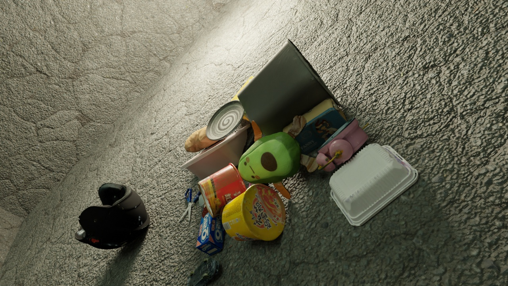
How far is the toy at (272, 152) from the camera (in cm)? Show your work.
Edges: (303, 117), (247, 181)
Actual size ~ 22.4 cm
Size in the image = sqrt((303 - 247)**2 + (181 - 117)**2) = 85 px
Focal length ~ 360 px
Depth = focal length * actual size / size in the image = 360 * 22.4 / 85 = 94.9 cm
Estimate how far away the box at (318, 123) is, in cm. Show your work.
Edges: (299, 142), (338, 106)
Actual size ~ 14.6 cm
Size in the image = sqrt((338 - 299)**2 + (142 - 106)**2) = 53 px
Depth = focal length * actual size / size in the image = 360 * 14.6 / 53 = 99.2 cm
